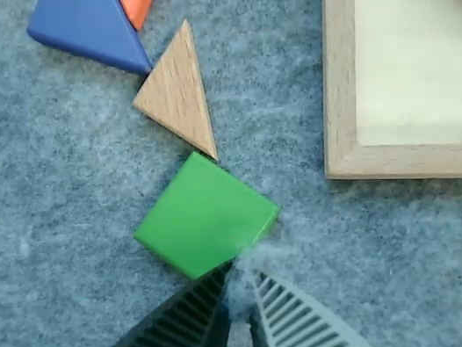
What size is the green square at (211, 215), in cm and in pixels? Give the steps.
True span ≈ 3.5 cm
Opposite edges: (174, 267), (238, 179)
Span in pixels = √((238 − 174)² + (267 − 179)²) = 109 px
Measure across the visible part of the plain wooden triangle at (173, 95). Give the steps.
True span ≈ 2.5 cm
Opposite edges: (133, 104), (203, 89)
Span in pixels = √((203 − 133)² + (104 − 89)²) = 72 px
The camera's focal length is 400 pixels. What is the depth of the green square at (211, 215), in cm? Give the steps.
Depth = focal length × true span / span in pixels = 400 × 3.5 / 109 = 12.8 cm
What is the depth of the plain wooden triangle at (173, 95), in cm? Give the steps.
Depth = focal length × true span / span in pixels = 400 × 2.5 / 72 = 13.9 cm
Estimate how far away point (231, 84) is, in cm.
14.3
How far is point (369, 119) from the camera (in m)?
0.136
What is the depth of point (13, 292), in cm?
14.1
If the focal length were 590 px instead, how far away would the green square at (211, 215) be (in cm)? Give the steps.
Depth = focal length × true span / span in pixels = 590 × 3.5 / 109 = 18.9 cm
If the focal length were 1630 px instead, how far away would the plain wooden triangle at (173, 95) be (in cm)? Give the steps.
Depth = focal length × true span / span in pixels = 1630 × 2.5 / 72 = 56.6 cm
